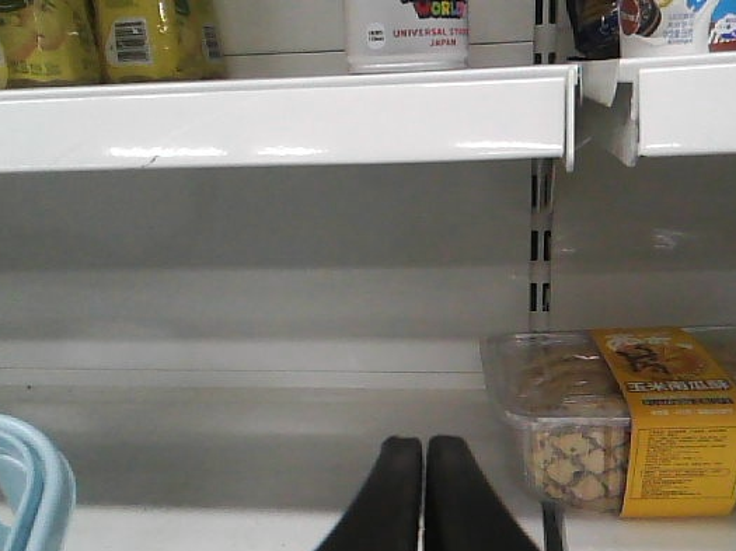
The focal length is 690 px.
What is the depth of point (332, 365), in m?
0.688
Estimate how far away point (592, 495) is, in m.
0.468
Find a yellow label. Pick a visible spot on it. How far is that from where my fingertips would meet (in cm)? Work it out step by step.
Where the fingertips would meet: at (429, 485), depth: about 12.0 cm
Yellow label: at (651, 419), depth: about 42.8 cm
Forward = object depth - fingertip depth = 42.8 - 12.0 = 30.8 cm
Right of the fingertips: about 13.7 cm
Down from the fingertips: about 3.6 cm
Distance = sqrt(forward^2 + right^2 + down^2) = sqrt(30.8^2 + 13.7^2 + 3.6^2) = 33.9 cm
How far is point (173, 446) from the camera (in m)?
0.601
